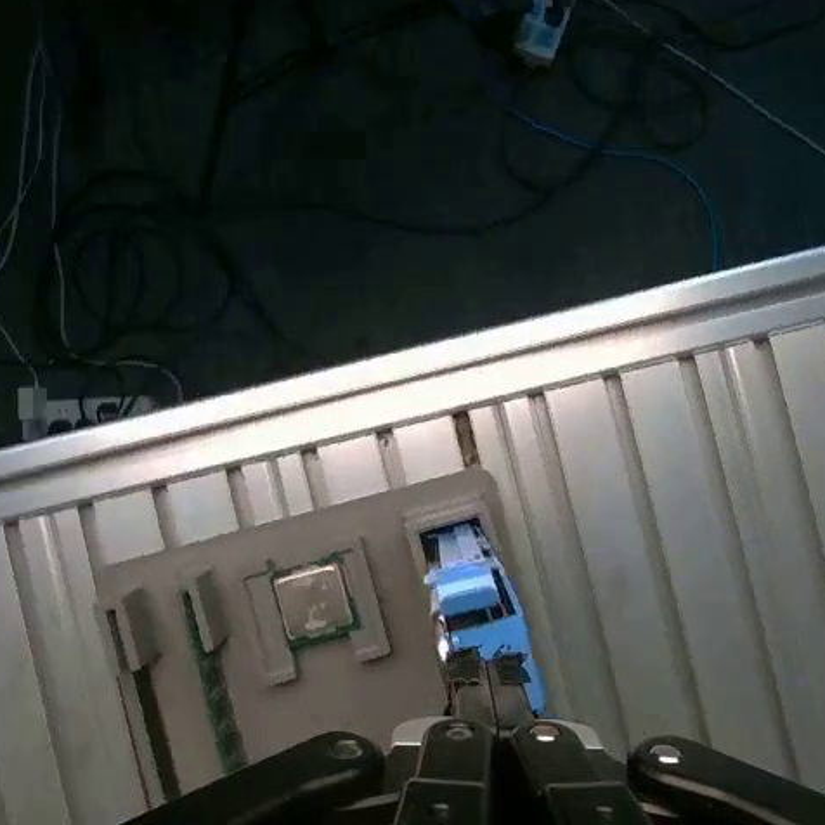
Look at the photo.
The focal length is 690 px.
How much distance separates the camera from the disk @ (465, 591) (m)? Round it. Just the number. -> 0.19
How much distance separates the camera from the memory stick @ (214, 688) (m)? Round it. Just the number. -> 0.32
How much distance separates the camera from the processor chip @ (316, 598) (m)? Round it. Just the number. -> 0.33
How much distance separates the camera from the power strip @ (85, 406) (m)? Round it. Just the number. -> 1.18
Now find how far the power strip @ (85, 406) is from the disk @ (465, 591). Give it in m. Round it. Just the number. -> 1.16
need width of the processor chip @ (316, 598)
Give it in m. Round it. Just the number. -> 0.03
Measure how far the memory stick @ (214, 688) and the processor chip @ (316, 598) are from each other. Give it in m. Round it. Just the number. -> 0.06
